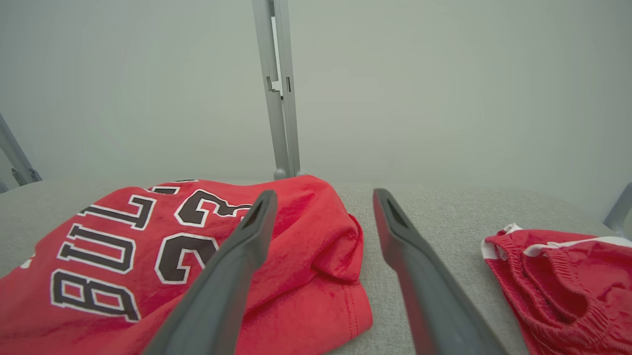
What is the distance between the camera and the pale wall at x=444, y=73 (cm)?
55 centimeters

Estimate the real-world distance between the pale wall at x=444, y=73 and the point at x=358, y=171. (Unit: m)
0.32 meters

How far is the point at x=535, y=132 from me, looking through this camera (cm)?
58 centimeters

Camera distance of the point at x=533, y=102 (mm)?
553 millimeters

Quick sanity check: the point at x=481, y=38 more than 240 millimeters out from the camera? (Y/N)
Y

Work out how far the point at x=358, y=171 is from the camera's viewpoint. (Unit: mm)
698 millimeters

